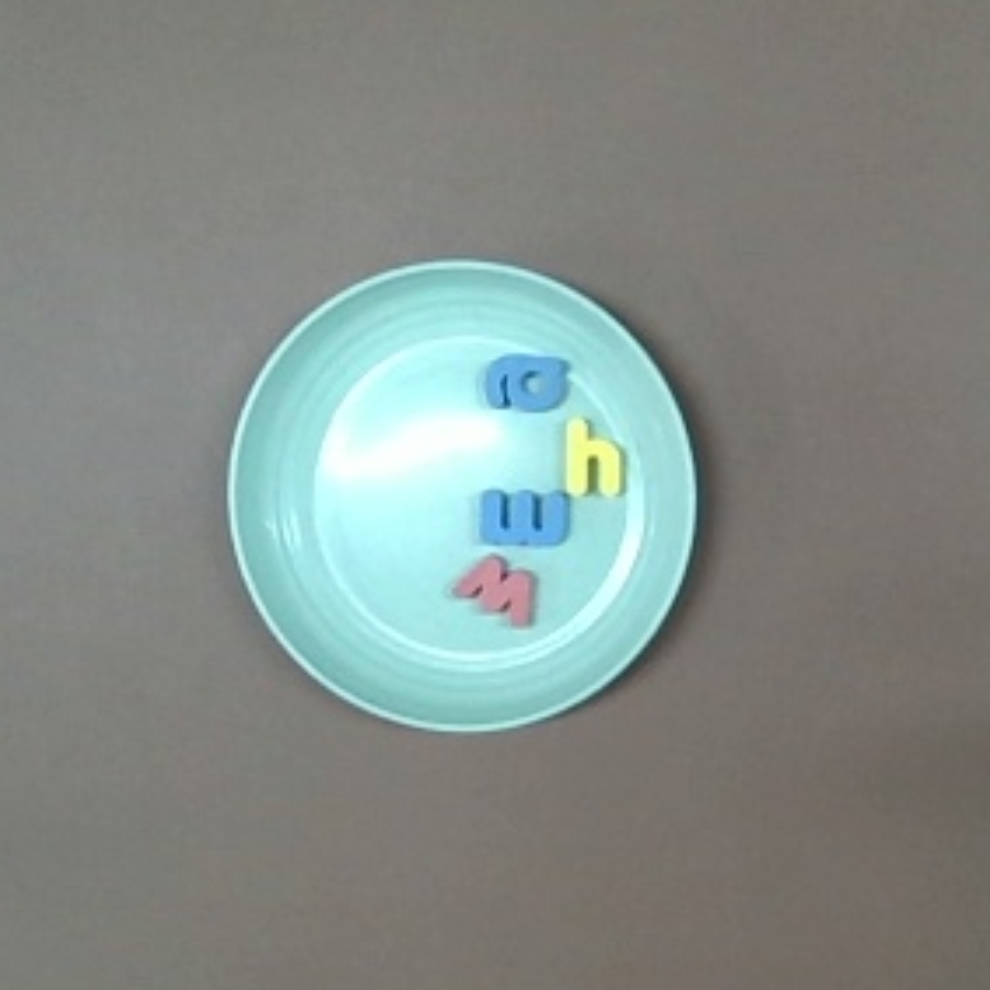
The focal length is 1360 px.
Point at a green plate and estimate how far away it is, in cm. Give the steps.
Location: (442, 603)
Endpoints: (229, 496), (694, 496)
Size in the image = 694 - 229 = 465 px
Actual size ≈ 19.9 cm
Depth = focal length · actual size / size in the image = 1360 · 19.9 / 465 = 58.2 cm
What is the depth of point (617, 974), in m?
0.620
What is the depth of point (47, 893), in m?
0.623
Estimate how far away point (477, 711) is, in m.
0.590
